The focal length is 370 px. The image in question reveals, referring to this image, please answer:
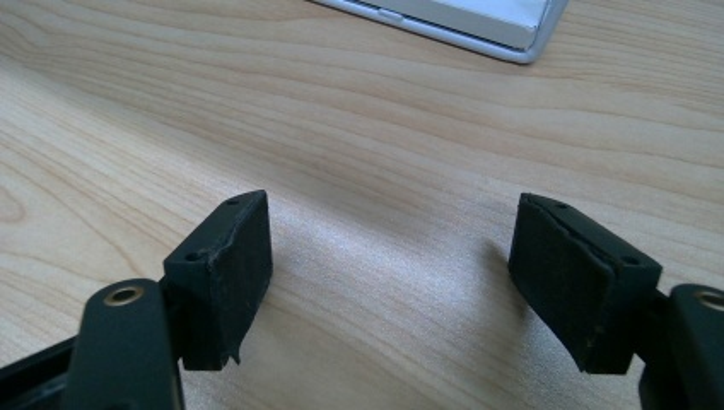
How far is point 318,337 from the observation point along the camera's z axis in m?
0.096

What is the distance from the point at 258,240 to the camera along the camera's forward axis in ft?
0.275

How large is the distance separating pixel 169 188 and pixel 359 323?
73mm

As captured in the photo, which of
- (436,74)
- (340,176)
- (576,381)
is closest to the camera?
(576,381)

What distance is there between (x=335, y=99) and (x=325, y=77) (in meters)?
0.012

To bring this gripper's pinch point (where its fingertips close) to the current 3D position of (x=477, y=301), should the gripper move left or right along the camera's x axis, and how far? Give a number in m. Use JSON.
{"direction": "right", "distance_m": 0.023}

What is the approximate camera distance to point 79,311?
0.098 metres

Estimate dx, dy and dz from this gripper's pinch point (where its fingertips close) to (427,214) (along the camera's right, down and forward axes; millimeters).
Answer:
(11, -4, 1)

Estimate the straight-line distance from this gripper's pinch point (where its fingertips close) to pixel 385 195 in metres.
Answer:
0.010

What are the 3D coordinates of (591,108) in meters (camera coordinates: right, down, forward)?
(0.083, -0.035, 0.133)

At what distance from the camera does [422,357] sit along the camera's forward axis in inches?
3.67

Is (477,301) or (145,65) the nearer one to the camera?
(477,301)

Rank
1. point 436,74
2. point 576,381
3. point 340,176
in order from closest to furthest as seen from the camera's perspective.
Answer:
point 576,381 → point 340,176 → point 436,74

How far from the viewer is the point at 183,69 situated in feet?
0.465

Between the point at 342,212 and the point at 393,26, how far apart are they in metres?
0.089

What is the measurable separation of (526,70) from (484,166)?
50 mm

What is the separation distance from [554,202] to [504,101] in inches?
2.48

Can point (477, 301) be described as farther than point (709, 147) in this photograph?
No

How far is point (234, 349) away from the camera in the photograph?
70 mm

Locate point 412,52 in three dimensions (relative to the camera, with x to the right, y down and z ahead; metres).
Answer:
(0.020, -0.060, 0.147)

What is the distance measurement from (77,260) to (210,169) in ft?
0.147

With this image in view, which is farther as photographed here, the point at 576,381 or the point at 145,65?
the point at 145,65

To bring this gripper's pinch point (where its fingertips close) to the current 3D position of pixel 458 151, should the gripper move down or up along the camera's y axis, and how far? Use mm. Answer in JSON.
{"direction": "up", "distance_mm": 24}

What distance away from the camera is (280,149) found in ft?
0.407

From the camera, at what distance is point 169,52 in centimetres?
14.6

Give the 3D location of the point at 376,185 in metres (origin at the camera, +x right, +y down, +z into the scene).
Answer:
(0.005, -0.006, 0.118)

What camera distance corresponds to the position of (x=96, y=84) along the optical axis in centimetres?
13.8
